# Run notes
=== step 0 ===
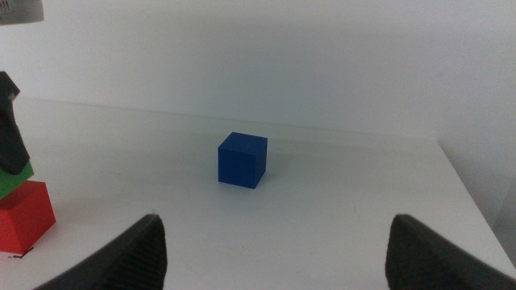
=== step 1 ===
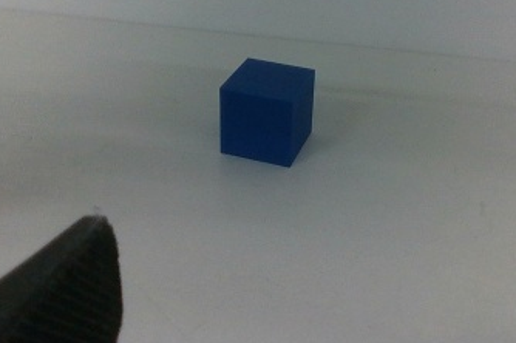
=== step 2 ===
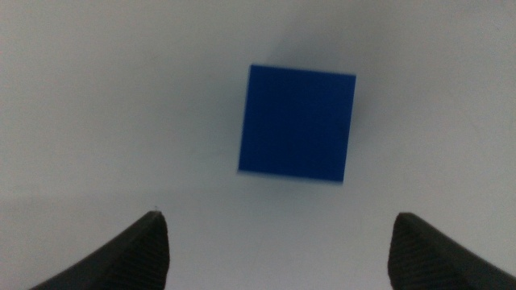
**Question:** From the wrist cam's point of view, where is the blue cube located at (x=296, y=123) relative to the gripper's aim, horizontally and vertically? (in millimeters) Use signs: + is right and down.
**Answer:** 12, -24

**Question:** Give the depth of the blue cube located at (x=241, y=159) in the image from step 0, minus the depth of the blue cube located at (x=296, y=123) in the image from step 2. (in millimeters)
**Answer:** 282

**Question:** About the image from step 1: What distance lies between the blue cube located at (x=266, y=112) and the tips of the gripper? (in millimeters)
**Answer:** 329

